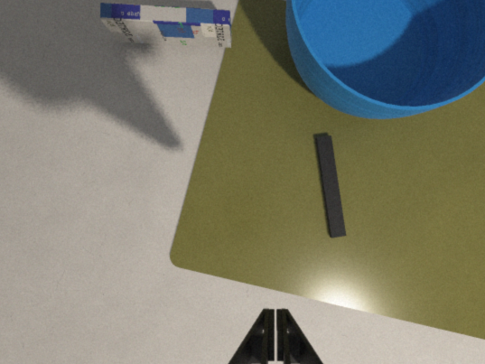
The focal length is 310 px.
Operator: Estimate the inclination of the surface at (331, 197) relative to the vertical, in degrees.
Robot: ~90 deg.
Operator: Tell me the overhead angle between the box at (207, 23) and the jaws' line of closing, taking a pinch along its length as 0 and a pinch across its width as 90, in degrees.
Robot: ~1 deg.
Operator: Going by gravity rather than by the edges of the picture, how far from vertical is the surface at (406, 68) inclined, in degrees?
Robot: ~90 deg.
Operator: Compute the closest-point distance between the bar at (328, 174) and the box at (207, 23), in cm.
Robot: ~11 centimeters.
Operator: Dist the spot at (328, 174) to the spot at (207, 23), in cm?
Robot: ~15 centimeters.
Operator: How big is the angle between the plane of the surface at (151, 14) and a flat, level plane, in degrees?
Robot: ~0 deg.
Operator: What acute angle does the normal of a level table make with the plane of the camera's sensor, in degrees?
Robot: ~89 deg.
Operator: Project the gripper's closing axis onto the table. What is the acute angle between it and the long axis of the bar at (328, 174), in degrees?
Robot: ~82 deg.
